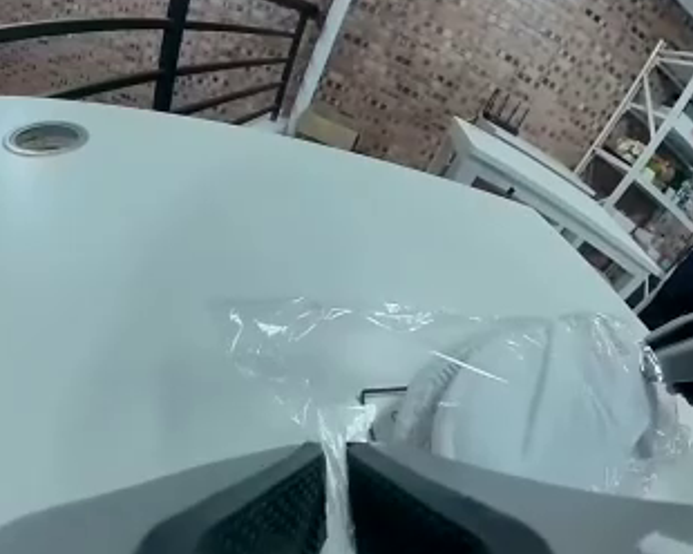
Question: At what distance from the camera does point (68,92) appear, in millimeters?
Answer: 664 mm.

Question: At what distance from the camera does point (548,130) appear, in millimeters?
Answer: 2201 mm.

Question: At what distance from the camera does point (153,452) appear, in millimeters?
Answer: 104 mm.

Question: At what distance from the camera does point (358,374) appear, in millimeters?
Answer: 169 mm.

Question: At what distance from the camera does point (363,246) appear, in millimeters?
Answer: 256 mm.

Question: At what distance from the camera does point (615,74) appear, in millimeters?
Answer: 1864 mm.

